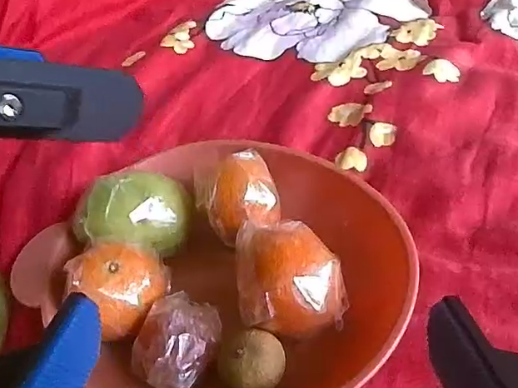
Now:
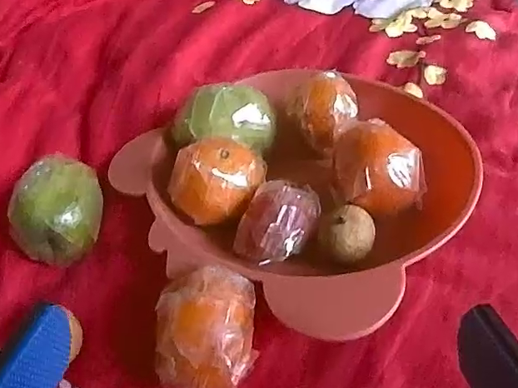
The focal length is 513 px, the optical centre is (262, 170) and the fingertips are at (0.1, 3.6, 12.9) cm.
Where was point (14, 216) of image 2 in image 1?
out of view
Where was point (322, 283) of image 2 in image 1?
out of view
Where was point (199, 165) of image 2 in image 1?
[81, 284]
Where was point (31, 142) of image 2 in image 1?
out of view
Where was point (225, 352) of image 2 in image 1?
out of view
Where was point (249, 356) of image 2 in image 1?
out of view
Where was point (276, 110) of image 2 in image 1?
[186, 198]
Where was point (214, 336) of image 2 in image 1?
out of view
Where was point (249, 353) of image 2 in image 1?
out of view
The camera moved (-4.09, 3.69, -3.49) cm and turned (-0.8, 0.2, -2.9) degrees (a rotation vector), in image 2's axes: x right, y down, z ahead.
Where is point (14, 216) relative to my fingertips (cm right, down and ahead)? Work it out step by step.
Same point in image 1: out of view, so can't triangulate
Depth ≈ 20.8 cm
Right of the camera ≈ -11.0 cm
Down from the camera ≈ 2.0 cm
Offset = (right, down, depth) - fingertips = (-11.0, 2.0, 20.8) - (0.1, 3.6, 12.9) = (-11.1, -1.6, 7.9) cm
Between the fingers? no
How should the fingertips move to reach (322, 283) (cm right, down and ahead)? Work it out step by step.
Same point in image 1: out of view, so can't triangulate
Depth ≈ 17.0 cm
Right of the camera = (x - centre x) · depth / focal length = (322 - 262) · 17.0 / 513 = 2.0 cm
Down from the camera = (y - centre y) · depth / focal length = (283 - 170) · 17.0 / 513 = 3.7 cm
Offset = (right, down, depth) - fingertips = (2.0, 3.7, 17.0) - (0.1, 3.6, 12.9) = (1.9, 0.1, 4.1) cm
Between the fingers? no
